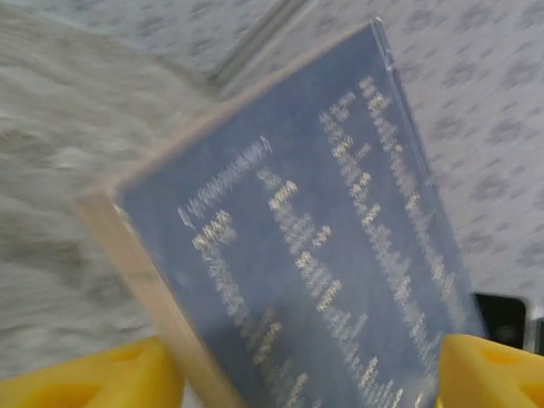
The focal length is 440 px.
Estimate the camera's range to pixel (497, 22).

62.4 centimetres.

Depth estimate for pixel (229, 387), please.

8.4 centimetres.

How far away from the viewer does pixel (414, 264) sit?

15.1 centimetres.

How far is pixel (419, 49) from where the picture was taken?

69.0 centimetres.

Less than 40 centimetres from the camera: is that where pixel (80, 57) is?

No.

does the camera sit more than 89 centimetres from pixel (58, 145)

No.

